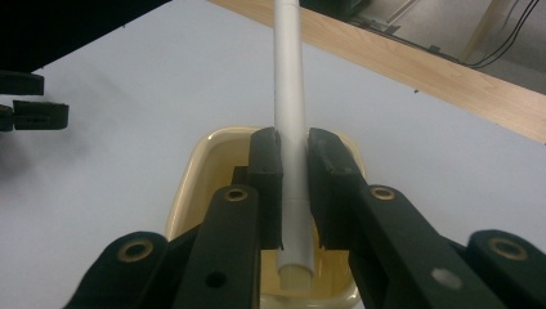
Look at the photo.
From the lens, point (x=75, y=59) is about 38.1 centimetres away.
The scene depth at point (x=147, y=126) is 29.9 centimetres.
Point (x=48, y=32) has a depth from the camera of 43.2 centimetres.
The distance from the camera to point (x=408, y=86) comes out to 31.1 centimetres.
Seen from the camera, point (x=294, y=276) lies at a depth of 8.5 centimetres.
